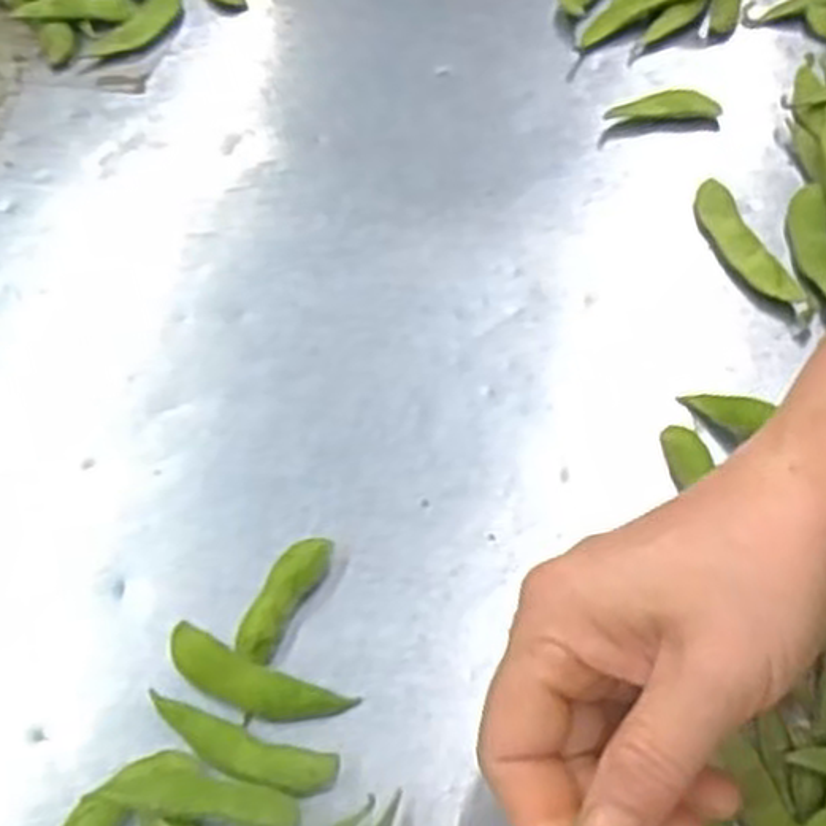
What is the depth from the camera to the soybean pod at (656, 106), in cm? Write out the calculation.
Edges: (605, 112), (722, 112)
Physical size parallel to the image plane ≈ 5.0 cm
Apparent size = 722 - 605 = 117 px
Focal length ≈ 1180 px
Depth = focal length × physical size / apparent size = 1180 × 5.0 / 117 = 50.4 cm
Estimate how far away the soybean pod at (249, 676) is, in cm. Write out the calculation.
Edges: (174, 626), (353, 708)
Physical size parallel to the image plane ≈ 6.2 cm
Apparent size = √((353 - 174)² + (708 - 626)²) = 197 px
Depth = focal length × physical size / apparent size = 1180 × 6.2 / 197 = 37.1 cm
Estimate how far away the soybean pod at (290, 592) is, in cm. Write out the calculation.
Edges: (321, 537), (244, 654)
Physical size parallel to the image plane ≈ 4.6 cm
Apparent size = √((321 - 244)² + (654 - 537)²) = 140 px
Depth = focal length × physical size / apparent size = 1180 × 4.6 / 140 = 38.8 cm
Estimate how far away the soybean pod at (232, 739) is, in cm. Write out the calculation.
Edges: (154, 705), (338, 769)
Physical size parallel to the image plane ≈ 6.0 cm
Apparent size = √((338 - 154)² + (769 - 705)²) = 195 px
Depth = focal length × physical size / apparent size = 1180 × 6.0 / 195 = 36.3 cm
